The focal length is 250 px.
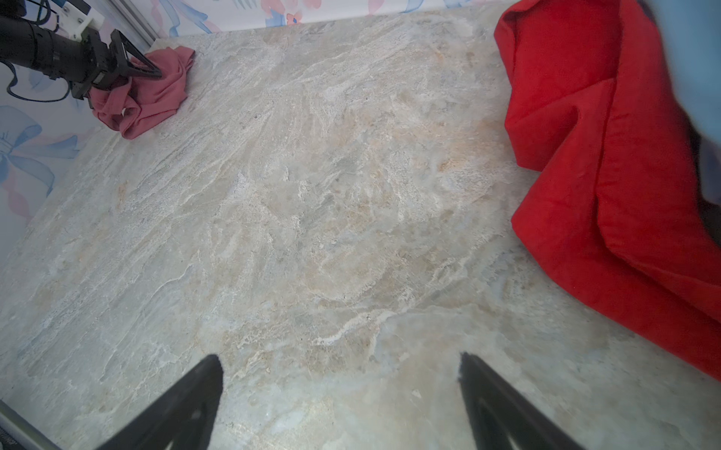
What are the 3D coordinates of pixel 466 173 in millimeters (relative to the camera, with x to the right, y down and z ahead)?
(146, -57, 300)

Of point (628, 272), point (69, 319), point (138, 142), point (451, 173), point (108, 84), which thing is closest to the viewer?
point (628, 272)

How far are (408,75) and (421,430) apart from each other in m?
0.41

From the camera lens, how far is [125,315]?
1.129ft

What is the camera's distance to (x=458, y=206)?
0.944ft

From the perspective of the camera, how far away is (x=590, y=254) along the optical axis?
22.1cm

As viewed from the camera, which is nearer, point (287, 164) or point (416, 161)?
point (416, 161)

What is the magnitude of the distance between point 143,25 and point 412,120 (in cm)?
73.9

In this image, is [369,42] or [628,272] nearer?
[628,272]

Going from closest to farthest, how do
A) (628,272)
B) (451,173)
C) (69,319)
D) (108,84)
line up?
(628,272) < (451,173) < (69,319) < (108,84)

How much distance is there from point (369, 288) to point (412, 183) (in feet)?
0.43

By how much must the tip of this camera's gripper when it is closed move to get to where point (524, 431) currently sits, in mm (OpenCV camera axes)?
(44, -4, -34)

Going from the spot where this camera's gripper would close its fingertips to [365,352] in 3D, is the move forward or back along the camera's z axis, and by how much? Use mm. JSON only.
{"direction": "forward", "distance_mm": 161}

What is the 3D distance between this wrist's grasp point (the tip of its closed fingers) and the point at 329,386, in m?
0.19

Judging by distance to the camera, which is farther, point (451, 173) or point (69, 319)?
point (69, 319)

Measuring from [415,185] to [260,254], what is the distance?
8.44 inches

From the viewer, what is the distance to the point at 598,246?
0.22m

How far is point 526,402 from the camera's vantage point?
6.6 centimetres

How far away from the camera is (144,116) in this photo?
1.592ft

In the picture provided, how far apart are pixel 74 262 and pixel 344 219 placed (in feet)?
1.48

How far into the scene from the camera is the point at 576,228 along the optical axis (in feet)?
0.72

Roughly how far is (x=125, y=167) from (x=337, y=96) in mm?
410

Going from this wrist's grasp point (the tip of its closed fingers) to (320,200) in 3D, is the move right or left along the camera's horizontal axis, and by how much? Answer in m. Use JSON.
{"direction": "left", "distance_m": 0.031}

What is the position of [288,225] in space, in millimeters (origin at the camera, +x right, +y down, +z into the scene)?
(-73, 2, 334)

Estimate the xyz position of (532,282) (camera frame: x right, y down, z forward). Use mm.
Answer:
(181, 53, 242)

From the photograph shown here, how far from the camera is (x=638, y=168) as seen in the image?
21.0cm

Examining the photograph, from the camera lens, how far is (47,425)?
311 mm
